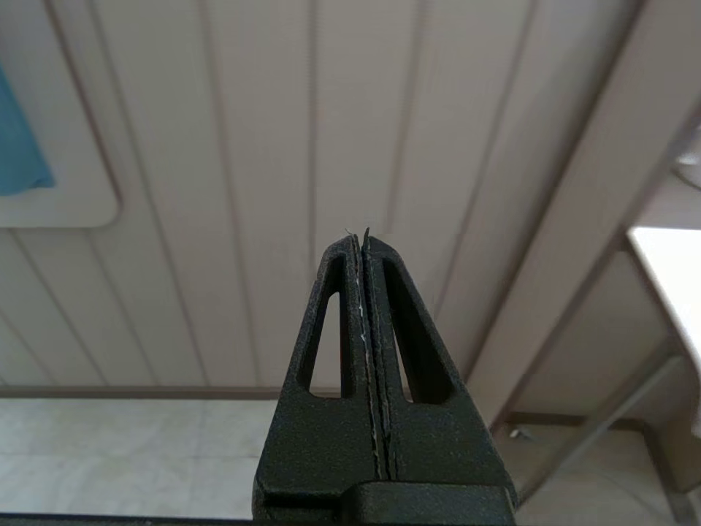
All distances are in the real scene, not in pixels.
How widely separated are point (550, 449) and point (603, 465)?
0.376 ft

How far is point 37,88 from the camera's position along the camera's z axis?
0.548m

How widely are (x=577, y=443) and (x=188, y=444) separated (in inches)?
31.30

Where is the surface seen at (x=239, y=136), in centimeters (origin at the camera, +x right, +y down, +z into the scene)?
(-14.8, -16.9, 63.3)

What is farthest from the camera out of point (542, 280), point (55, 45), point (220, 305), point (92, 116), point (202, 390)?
point (202, 390)

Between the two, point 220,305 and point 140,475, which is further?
point 140,475

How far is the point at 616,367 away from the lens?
3.305 ft

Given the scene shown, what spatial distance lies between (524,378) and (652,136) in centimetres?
40.8

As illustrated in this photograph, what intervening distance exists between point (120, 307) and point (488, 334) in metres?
0.729

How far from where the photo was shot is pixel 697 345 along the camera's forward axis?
433 mm

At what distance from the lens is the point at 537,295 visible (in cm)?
71.9

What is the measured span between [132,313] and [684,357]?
2.770 ft

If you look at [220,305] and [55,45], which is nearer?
[55,45]

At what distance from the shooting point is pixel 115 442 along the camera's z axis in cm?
103.4

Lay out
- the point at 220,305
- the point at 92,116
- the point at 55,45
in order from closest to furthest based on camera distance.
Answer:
the point at 55,45 → the point at 92,116 → the point at 220,305

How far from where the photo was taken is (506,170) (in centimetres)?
70.1

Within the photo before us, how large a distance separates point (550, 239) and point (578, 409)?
25.30 inches

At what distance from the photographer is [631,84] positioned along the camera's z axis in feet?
1.717

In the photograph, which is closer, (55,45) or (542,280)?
(55,45)

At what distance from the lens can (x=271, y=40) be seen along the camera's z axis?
0.544 m

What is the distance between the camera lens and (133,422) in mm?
1067

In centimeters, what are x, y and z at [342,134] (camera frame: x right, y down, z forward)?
(-1.0, -17.2, 64.2)

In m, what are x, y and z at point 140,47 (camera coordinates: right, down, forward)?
(-0.241, -0.248, 0.537)
